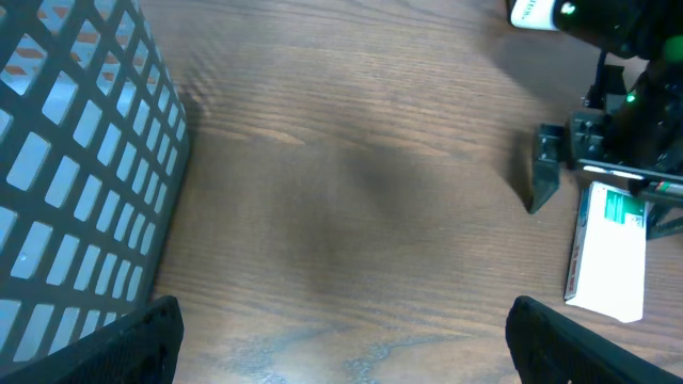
1. How far sideways must you move the gripper to be aligned with the small box at (605, 277)? I need it in cm.
right: 23.4 centimetres
2. Camera-to-small box at (605, 277) range? I need it in cm.
30.5 centimetres
